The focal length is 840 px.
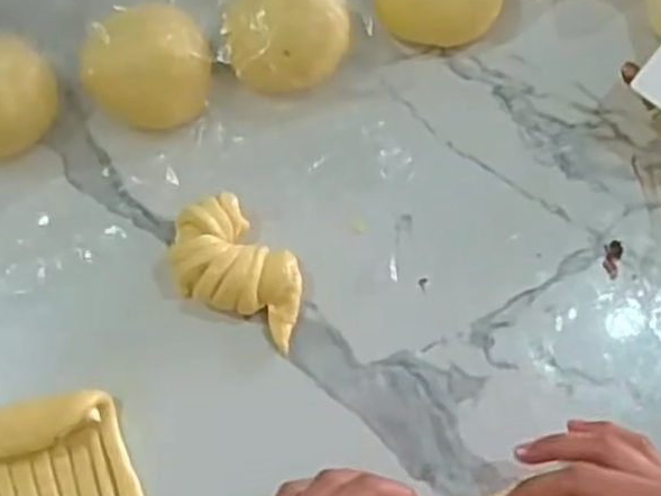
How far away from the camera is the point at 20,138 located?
1.503 feet

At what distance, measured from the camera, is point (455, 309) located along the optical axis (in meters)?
0.467

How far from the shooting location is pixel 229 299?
1.446 feet

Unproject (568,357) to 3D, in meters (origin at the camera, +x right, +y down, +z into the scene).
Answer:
(0.127, 0.058, 0.460)

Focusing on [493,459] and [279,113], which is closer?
[493,459]

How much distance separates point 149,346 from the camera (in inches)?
17.81

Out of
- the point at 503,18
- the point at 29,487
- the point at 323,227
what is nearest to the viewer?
the point at 29,487

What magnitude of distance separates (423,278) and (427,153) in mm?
76

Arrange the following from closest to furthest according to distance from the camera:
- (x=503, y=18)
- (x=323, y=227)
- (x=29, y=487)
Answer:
(x=29, y=487) < (x=323, y=227) < (x=503, y=18)

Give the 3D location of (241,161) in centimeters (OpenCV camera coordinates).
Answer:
(-5.1, -5.0, 47.8)

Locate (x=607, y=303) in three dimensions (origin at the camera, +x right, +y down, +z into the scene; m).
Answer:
(0.151, 0.030, 0.469)

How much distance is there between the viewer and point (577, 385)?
1.493 feet

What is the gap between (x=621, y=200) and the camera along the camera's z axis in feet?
1.604

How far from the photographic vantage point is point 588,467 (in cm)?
38.6

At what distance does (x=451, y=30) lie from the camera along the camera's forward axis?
501mm

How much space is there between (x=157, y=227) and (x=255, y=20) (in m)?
0.128

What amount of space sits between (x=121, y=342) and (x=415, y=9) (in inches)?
10.02

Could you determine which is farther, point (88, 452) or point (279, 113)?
point (279, 113)

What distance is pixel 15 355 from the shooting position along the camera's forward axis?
0.446m

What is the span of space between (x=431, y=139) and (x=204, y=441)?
21.4 centimetres

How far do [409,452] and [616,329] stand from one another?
13.2 centimetres

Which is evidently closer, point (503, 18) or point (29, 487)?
point (29, 487)

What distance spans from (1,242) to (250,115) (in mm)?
157
